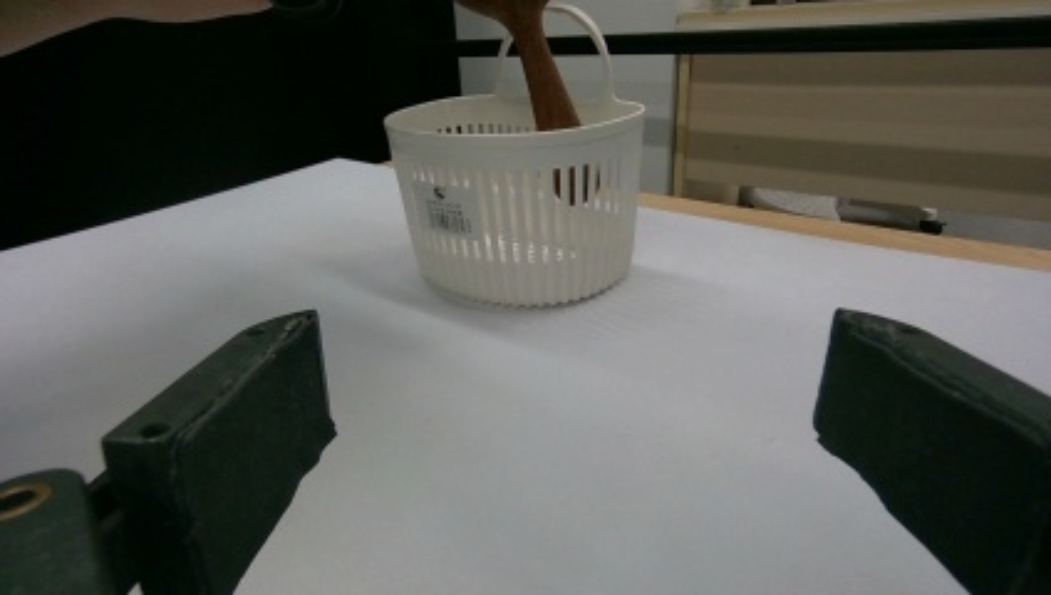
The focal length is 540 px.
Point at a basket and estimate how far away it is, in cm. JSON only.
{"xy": [519, 194], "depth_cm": 27.7}
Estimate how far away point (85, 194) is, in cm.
79.6
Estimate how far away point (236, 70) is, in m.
0.994
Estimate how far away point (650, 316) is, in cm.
29.8
